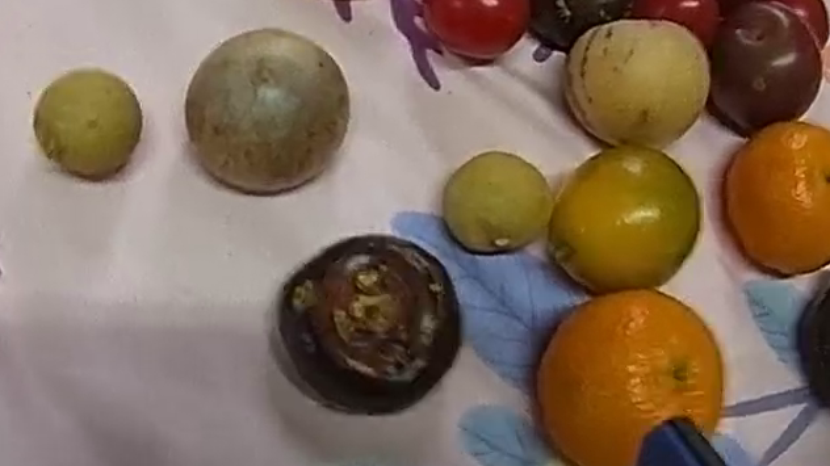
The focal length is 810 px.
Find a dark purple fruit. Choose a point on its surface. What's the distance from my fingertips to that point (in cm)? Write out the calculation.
Where the fingertips would meet: pixel (303, 406), depth ≈ 13.1 cm
Dark purple fruit: pixel (368, 322), depth ≈ 17.8 cm
Forward = object depth - fingertip depth = 17.8 - 13.1 = 4.7 cm
Right of the fingertips ≈ 1.4 cm
Down from the fingertips ≈ -0.7 cm
Total distance = sqrt(forward^2 + right^2 + down^2) = sqrt(4.7^2 + 1.4^2 + (-0.7)^2) = 5.0 cm
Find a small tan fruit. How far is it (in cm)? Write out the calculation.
Pixel: (497, 201)
Opposite edges: (439, 202), (553, 202)
Size in the image = 553 - 439 = 114 px
True size ≈ 2.9 cm
Distance = focal length * true size / size in the image = 810 * 2.9 / 114 = 20.6 cm
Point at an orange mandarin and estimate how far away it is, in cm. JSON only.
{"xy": [631, 381], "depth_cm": 16.4}
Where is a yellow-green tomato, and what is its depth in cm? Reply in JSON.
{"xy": [624, 217], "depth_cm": 18.5}
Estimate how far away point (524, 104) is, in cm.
22.7
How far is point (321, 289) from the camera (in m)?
0.182
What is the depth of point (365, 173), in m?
0.214
